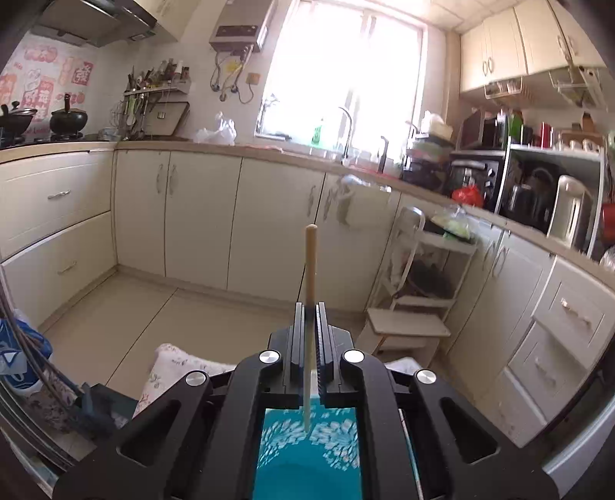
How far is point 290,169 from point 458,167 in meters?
1.13

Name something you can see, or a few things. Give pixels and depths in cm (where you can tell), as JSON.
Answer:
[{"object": "teal basket", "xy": [308, 454]}, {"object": "wooden chopstick", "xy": [309, 265]}, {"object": "crowded counter", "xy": [500, 185], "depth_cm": 90.5}]

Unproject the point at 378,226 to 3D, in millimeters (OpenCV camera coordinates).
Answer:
(340, -112, 1071)

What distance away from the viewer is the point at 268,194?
1.01 m

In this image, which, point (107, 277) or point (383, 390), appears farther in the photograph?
point (107, 277)

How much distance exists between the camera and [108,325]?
76.2cm

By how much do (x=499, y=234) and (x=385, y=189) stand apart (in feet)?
1.79

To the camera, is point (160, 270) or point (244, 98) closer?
point (160, 270)

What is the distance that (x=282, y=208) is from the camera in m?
1.04

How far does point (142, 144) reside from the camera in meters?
0.88

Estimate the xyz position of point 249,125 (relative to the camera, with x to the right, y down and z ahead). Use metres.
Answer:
(-0.372, -0.817, 1.376)

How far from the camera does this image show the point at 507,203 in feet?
2.82

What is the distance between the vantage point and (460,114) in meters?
1.27

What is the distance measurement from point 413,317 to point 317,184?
2.345 feet

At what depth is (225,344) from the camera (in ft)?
3.04

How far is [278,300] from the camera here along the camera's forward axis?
120.6 cm

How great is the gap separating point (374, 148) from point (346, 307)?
42.25 inches

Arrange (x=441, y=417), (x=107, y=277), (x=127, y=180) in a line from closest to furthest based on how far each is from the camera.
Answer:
1. (x=441, y=417)
2. (x=127, y=180)
3. (x=107, y=277)
